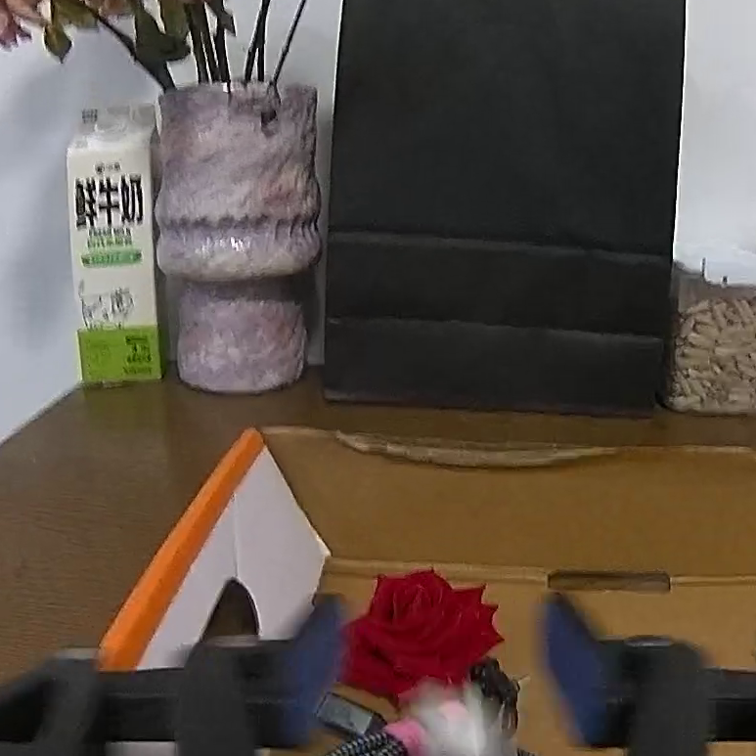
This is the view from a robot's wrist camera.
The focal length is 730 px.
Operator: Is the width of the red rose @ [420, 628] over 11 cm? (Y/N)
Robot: N.
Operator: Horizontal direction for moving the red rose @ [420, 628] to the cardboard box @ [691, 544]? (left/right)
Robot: right
